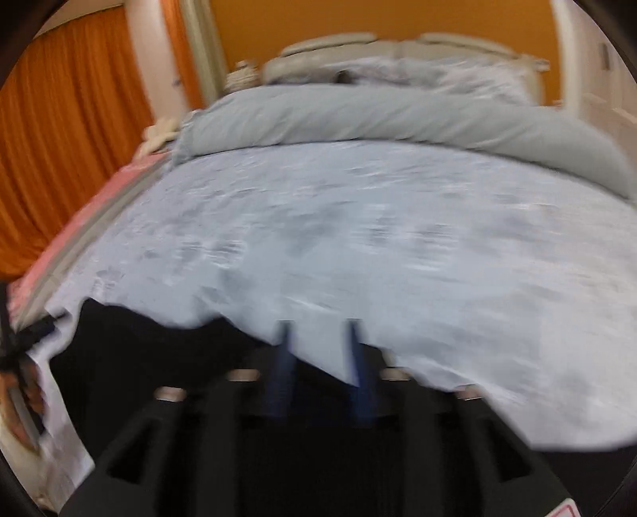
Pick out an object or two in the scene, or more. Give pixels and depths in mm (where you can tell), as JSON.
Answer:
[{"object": "rolled grey-blue duvet", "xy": [378, 115], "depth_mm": 561}, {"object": "sheet", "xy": [398, 239], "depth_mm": 296}, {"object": "headboard", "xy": [398, 44]}, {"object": "pants", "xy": [159, 338], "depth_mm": 222}]

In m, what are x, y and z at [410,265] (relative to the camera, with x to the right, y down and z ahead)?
(0.100, -0.003, 0.262)

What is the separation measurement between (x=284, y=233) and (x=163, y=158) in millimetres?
1737

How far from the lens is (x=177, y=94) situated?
135.5cm

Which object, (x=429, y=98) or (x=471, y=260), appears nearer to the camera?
(x=471, y=260)

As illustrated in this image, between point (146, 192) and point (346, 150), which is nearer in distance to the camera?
point (346, 150)

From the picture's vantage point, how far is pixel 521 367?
0.495 feet

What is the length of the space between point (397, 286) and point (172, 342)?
0.793 ft

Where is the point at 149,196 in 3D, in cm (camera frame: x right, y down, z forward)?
(-57.3, -24.1, 66.1)

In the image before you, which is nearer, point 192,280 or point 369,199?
point 192,280

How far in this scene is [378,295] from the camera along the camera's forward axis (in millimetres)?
242

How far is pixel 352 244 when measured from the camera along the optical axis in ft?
0.997

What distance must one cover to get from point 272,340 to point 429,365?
143 millimetres

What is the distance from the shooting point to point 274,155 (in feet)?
2.087

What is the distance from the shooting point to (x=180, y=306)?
27.9 cm

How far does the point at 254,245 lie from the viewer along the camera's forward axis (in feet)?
1.115

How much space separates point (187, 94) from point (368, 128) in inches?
65.33

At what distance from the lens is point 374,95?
0.580 meters
